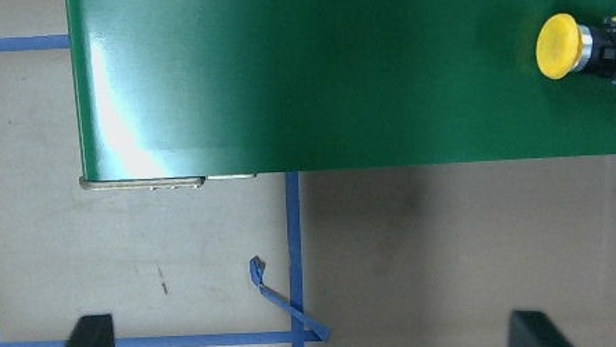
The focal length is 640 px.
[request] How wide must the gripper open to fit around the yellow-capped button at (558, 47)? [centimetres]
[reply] approximately 2.7cm
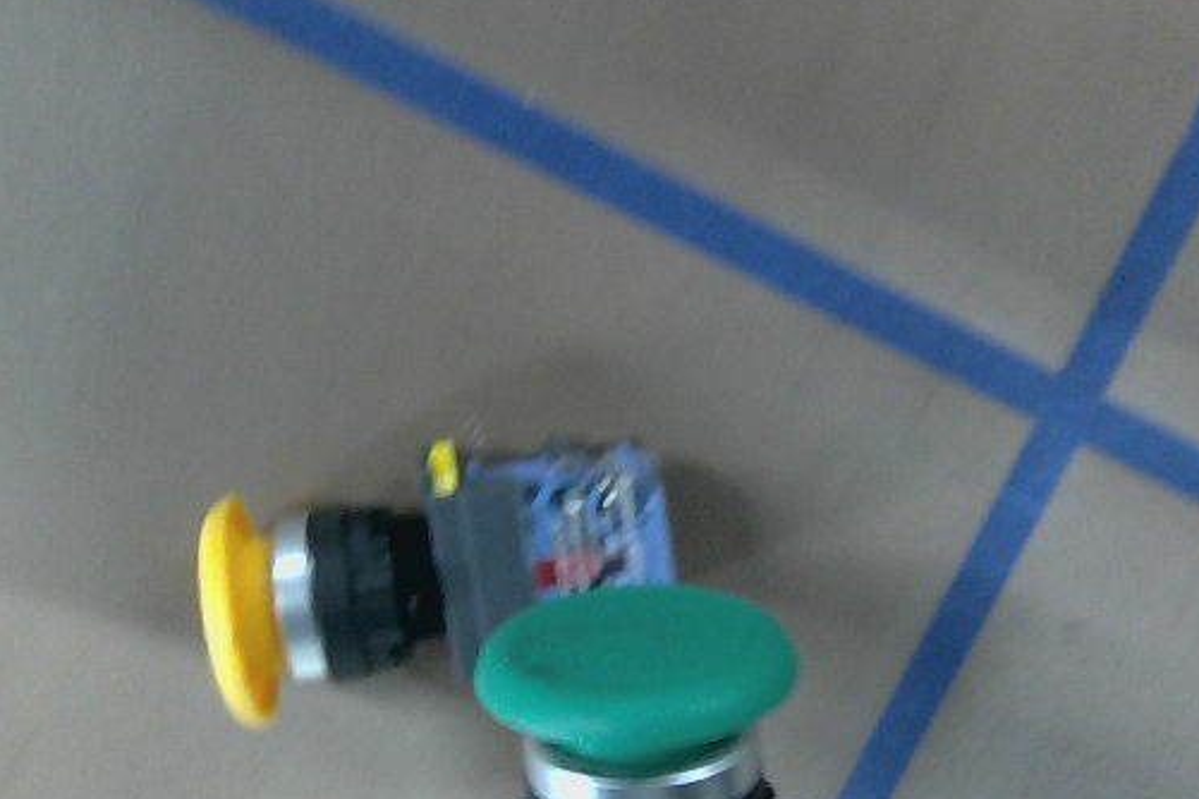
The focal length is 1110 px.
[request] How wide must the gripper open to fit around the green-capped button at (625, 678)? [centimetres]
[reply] approximately 4.0cm
